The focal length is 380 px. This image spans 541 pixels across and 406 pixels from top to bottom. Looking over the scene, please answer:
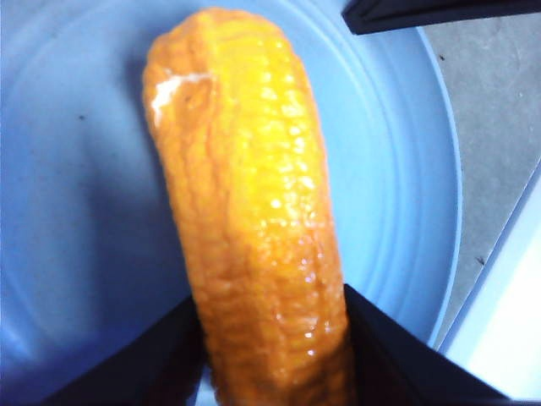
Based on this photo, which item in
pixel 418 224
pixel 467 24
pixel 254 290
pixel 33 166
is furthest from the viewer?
pixel 467 24

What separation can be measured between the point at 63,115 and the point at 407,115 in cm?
15.1

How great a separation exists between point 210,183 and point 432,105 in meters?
0.146

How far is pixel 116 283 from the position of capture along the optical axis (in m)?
0.135

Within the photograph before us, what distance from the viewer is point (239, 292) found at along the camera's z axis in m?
0.097

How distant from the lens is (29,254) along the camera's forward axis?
4.77 inches

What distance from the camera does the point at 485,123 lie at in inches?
12.65

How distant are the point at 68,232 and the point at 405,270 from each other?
14.8cm

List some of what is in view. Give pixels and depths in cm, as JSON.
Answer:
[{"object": "cob", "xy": [254, 211], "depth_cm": 9.7}]

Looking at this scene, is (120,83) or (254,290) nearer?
(254,290)

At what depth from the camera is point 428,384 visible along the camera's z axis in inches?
2.77

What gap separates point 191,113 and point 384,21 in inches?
4.73

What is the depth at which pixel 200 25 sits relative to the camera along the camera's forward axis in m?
0.101

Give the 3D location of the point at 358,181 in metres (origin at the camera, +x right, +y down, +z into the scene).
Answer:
(0.039, -0.011, 0.184)

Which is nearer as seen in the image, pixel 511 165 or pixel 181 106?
pixel 181 106

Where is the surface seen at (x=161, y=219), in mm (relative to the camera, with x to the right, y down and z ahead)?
(-43, 6, 142)

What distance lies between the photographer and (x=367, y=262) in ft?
0.602

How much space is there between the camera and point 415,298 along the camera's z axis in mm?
189
